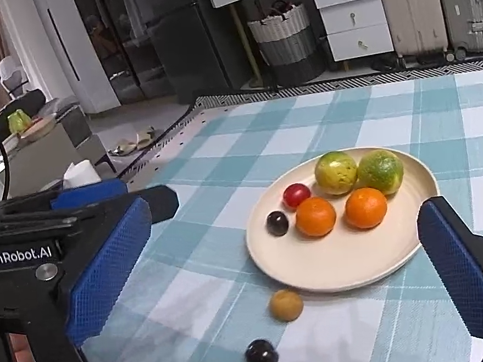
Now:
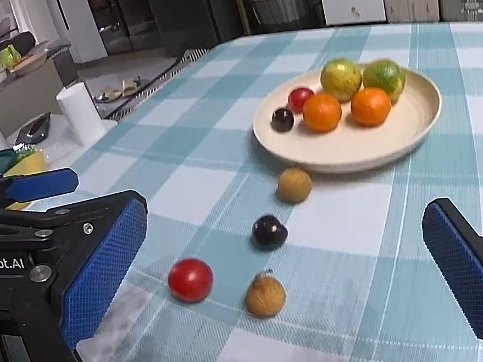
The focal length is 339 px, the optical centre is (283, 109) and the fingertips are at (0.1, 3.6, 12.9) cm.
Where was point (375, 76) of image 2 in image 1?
[370, 173]
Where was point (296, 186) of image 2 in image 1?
[287, 309]
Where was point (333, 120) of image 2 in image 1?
[327, 226]
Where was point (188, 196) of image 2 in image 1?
[189, 306]
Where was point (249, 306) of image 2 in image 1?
out of view
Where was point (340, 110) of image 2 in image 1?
[334, 213]
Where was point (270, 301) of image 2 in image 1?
out of view
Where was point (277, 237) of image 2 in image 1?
[269, 361]
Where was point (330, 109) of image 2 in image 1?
[323, 216]
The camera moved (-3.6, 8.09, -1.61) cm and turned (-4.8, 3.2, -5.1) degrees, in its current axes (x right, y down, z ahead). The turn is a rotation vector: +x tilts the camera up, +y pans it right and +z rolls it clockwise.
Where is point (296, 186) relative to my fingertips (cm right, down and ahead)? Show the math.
Match in image 1: (287, 309)
Lens distortion: too large to triangulate
Depth by eye ≈ 27.7 cm
Right of the camera ≈ 1.1 cm
Down from the camera ≈ 6.5 cm
Offset = (right, down, depth) - fingertips = (1.1, 6.5, 27.7) - (0.1, 3.6, 12.9) = (1.0, 2.9, 14.8) cm
Between the fingers? no
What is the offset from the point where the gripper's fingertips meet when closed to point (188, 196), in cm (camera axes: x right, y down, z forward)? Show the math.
Match in image 1: (189, 306)
Lens distortion: too large to triangulate
Depth by eye ≈ 32.2 cm
Right of the camera ≈ -9.5 cm
Down from the camera ≈ 8.8 cm
Offset = (right, down, depth) - fingertips = (-9.5, 8.8, 32.2) - (0.1, 3.6, 12.9) = (-9.6, 5.2, 19.3) cm
Between the fingers? no
